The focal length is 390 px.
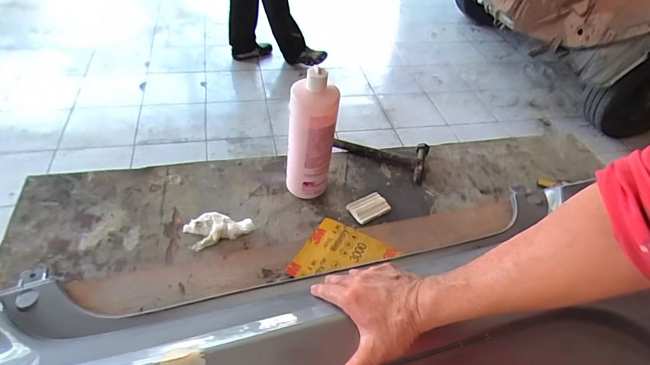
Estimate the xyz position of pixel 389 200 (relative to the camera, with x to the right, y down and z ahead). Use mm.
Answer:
(125, 36, 751)

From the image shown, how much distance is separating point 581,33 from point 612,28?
15.3cm

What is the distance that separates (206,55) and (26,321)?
192.7cm

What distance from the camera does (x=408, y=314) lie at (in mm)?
415

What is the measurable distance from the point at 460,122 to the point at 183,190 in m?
1.664

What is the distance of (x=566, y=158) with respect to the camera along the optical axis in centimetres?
91.0

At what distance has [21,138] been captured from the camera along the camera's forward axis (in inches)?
59.91

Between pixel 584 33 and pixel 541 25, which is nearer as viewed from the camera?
pixel 584 33

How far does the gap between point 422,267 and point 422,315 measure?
0.198 metres

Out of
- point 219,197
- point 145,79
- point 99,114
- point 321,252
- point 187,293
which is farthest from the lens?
point 145,79

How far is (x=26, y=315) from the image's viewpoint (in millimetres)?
524

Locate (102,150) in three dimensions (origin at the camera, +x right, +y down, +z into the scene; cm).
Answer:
(-87.9, -12.6, 152.9)

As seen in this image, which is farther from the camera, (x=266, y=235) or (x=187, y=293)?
(x=266, y=235)

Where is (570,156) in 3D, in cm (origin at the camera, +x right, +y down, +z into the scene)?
(58.0, -6.1, 91.3)

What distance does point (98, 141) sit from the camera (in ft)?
5.153

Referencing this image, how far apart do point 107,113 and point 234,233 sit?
1.387 metres

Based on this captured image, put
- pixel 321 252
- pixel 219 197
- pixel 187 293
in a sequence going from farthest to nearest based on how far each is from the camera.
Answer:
pixel 219 197 → pixel 321 252 → pixel 187 293

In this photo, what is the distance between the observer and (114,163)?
1559mm

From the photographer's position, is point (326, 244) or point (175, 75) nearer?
point (326, 244)

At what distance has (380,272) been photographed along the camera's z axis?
0.465 meters

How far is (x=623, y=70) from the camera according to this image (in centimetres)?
169.8

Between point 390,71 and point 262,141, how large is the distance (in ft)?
3.344

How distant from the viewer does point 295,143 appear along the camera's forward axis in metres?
0.664
